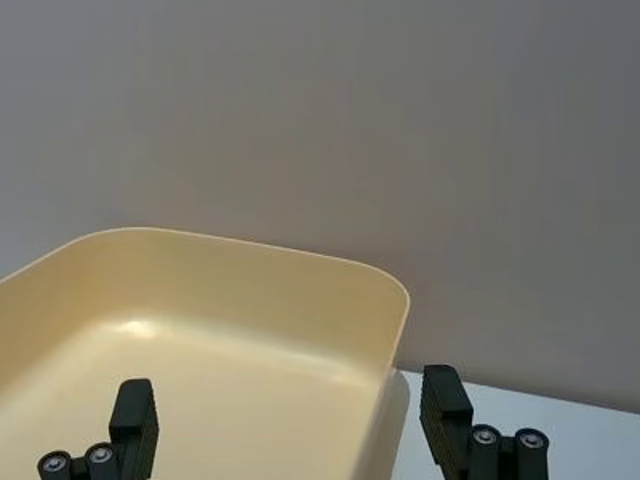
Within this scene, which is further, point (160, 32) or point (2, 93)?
point (2, 93)

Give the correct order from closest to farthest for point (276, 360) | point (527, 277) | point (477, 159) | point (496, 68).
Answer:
point (496, 68)
point (477, 159)
point (527, 277)
point (276, 360)

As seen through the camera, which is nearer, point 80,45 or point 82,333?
point 80,45

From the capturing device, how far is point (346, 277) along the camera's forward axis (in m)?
0.426

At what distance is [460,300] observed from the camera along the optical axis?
431mm

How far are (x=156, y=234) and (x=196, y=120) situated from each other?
0.306 ft

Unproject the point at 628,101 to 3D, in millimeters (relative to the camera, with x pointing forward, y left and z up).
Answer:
(352, -165, 74)

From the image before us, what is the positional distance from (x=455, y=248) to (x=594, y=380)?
0.431ft

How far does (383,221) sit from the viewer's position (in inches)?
16.52

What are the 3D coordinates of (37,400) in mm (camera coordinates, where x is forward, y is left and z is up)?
(393, 183, -105)

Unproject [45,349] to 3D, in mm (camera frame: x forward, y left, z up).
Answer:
(420, 190, -76)

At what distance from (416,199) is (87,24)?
0.799 ft

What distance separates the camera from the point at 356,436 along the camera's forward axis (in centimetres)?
37.8

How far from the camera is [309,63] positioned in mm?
385

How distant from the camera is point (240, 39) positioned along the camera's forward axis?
388 millimetres

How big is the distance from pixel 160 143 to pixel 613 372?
0.340 meters

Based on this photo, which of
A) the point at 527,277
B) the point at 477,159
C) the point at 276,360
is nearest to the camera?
the point at 477,159

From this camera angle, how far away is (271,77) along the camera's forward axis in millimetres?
394

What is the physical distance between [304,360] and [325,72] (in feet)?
0.639

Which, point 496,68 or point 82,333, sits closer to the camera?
point 496,68

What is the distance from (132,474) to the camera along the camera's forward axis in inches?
5.69

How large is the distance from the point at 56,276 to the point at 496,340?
30.7cm

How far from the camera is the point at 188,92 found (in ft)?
1.351
